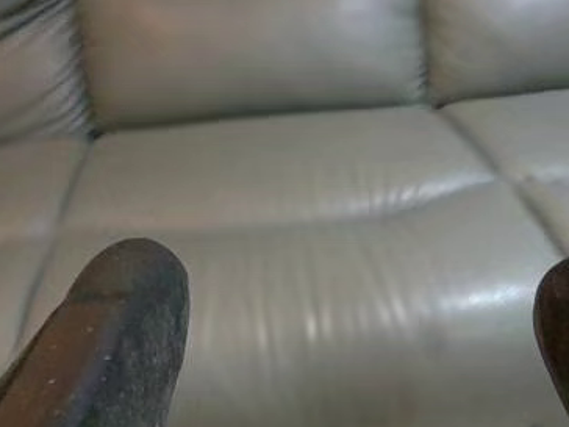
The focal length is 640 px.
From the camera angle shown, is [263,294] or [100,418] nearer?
[100,418]

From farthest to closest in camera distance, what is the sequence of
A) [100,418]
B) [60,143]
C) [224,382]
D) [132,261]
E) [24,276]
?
[60,143] → [24,276] → [224,382] → [132,261] → [100,418]

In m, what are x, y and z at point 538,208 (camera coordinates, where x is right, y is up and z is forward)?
(0.285, 0.005, 0.699)

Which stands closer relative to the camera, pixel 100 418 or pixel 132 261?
pixel 100 418

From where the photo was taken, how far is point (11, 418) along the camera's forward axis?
0.204 feet

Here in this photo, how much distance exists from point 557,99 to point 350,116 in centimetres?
30.9

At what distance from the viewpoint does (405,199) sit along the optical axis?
0.734 m

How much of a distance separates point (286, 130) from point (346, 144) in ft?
0.302

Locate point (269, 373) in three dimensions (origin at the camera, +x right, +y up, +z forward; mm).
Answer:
(-13, -143, 569)

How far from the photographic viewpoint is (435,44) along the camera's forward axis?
0.942m

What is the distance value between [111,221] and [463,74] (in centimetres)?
55.0

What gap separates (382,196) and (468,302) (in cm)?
18.9

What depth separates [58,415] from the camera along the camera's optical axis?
6.2 cm

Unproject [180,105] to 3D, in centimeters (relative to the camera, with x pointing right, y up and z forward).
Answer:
(-14.8, 15.4, 93.3)

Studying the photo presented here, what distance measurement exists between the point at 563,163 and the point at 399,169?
0.206 metres

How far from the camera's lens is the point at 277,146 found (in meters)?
0.846

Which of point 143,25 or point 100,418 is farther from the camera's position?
point 143,25

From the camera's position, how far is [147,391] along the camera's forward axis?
7.8 cm

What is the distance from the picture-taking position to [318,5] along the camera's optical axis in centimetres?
92.6

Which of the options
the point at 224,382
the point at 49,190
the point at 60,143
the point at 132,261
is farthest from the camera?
the point at 60,143

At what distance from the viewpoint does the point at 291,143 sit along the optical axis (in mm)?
849

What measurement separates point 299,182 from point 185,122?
0.253m

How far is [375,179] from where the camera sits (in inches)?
30.37
